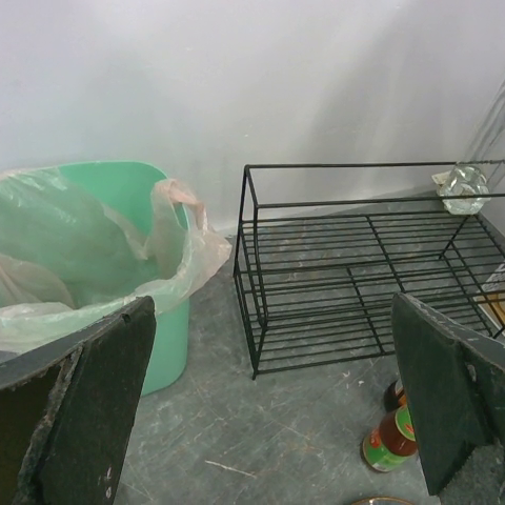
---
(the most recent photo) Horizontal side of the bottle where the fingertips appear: left
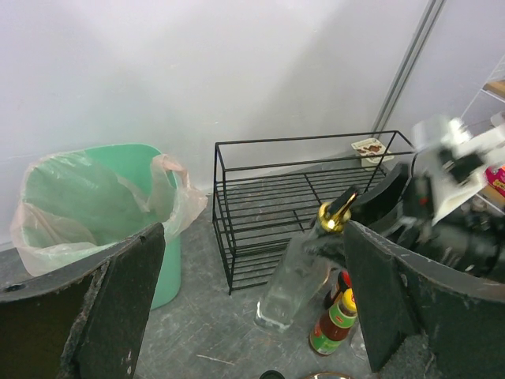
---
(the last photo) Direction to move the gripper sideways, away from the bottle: left.
